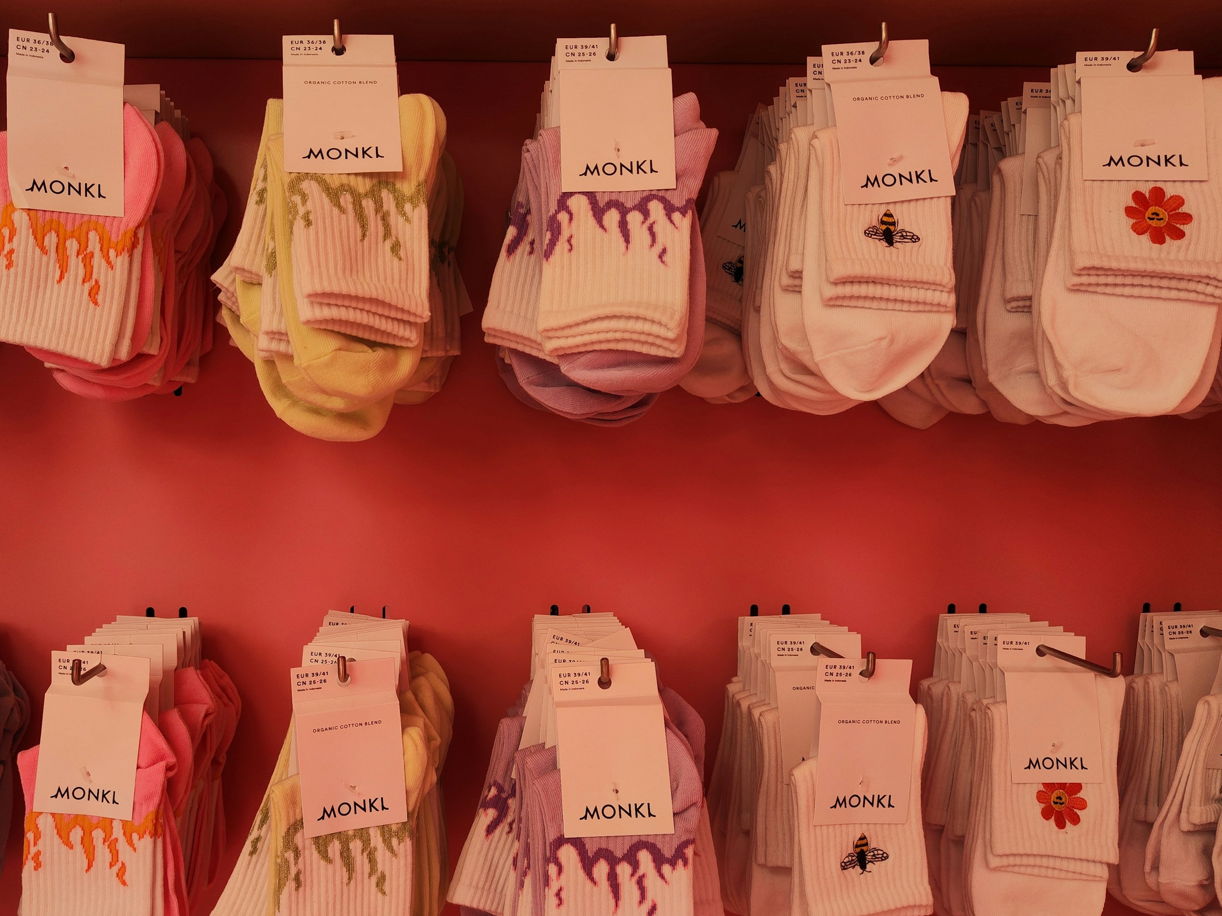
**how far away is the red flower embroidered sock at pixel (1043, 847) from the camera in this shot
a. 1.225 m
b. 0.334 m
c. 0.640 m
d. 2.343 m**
c

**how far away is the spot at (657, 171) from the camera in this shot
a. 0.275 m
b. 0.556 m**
b

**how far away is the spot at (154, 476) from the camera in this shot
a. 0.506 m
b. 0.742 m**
b

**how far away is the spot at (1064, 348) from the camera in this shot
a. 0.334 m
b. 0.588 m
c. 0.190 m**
b

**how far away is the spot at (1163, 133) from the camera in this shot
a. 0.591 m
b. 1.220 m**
a

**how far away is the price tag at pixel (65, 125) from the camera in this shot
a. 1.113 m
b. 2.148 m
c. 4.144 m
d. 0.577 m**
d

